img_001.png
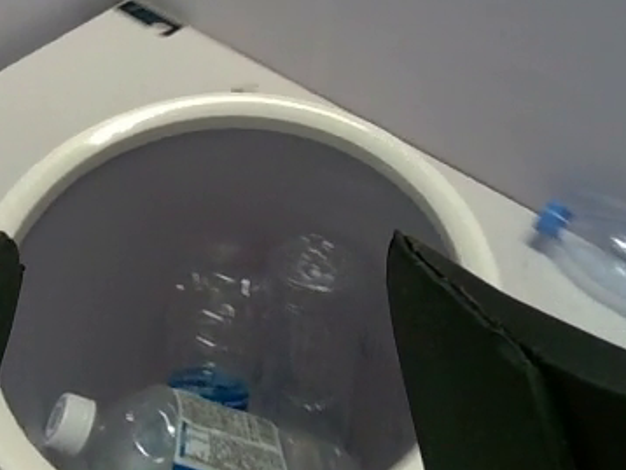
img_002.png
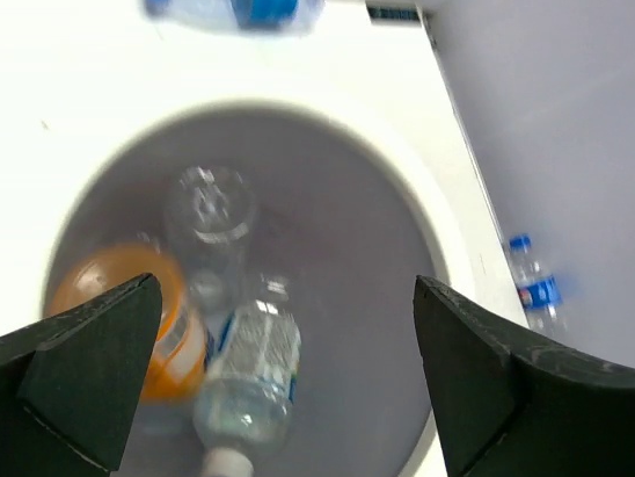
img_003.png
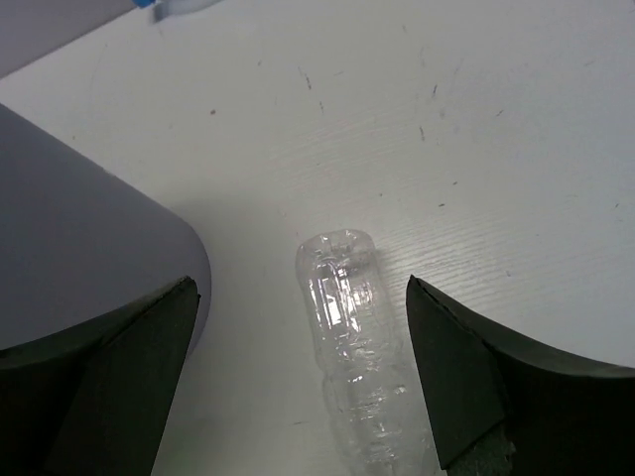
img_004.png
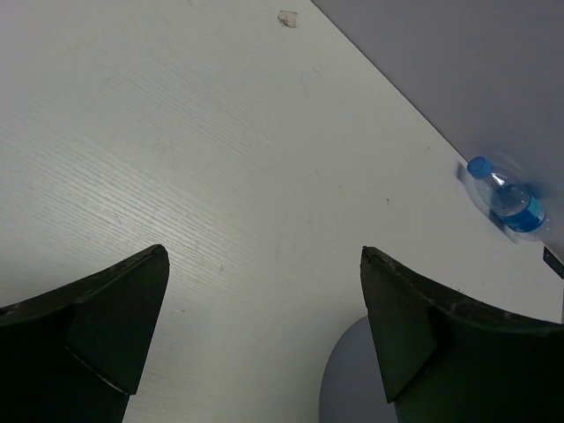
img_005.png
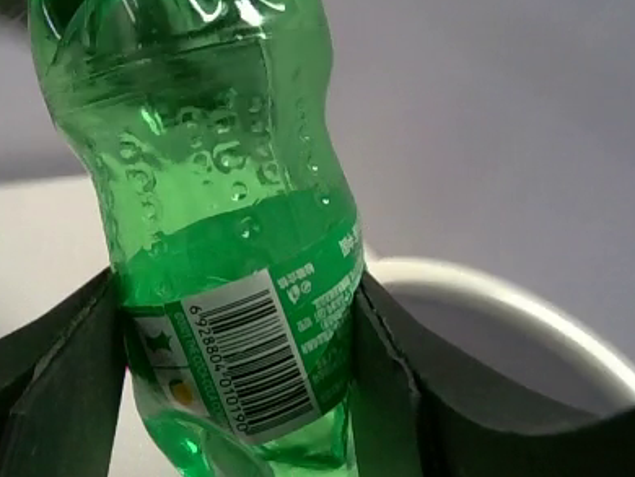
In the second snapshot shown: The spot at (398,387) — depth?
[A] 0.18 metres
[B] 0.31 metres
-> B
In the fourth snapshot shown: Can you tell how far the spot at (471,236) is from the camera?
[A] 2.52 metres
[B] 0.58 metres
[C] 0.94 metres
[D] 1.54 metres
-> B
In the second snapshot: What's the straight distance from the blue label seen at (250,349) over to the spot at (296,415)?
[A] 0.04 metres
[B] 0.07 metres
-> B
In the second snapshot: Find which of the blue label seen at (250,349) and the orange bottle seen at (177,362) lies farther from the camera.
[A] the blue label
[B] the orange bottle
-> A
